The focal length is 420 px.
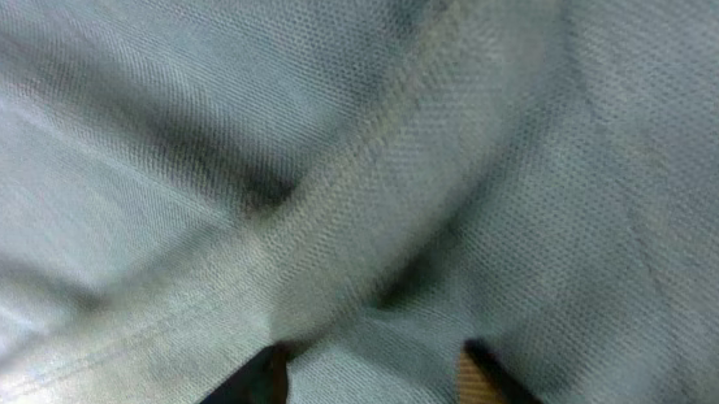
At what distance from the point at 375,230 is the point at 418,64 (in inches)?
1.45

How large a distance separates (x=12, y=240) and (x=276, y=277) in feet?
0.37

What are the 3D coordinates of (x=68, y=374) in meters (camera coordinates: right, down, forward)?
(-0.114, 0.068, 0.167)

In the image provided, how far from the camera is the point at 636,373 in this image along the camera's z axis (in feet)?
0.27

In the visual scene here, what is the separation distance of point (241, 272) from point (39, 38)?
0.09 meters

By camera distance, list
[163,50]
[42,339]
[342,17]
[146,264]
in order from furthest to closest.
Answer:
[42,339] → [146,264] → [163,50] → [342,17]

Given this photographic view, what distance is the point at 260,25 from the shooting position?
0.10 m

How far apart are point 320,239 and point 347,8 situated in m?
0.05

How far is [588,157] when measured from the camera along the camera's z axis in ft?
0.25

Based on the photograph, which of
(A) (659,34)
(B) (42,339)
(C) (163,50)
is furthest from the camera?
(B) (42,339)

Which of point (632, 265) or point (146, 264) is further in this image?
point (146, 264)

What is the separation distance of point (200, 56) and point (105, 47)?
1.25 inches

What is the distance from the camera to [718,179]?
6.9cm

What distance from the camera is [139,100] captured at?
115 mm

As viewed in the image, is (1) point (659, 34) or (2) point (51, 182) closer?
(1) point (659, 34)

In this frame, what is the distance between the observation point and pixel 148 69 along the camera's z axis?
111 mm

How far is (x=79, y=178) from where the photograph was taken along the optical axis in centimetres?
13.3

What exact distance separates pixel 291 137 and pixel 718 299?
0.300 feet

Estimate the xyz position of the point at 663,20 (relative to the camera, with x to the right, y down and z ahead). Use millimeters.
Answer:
(49, -30, 67)

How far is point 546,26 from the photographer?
7.3 centimetres

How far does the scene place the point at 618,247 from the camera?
7.8 cm

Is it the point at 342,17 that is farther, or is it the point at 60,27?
the point at 60,27

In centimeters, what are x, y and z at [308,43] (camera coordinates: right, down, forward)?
(-1.1, -3.4, 9.2)
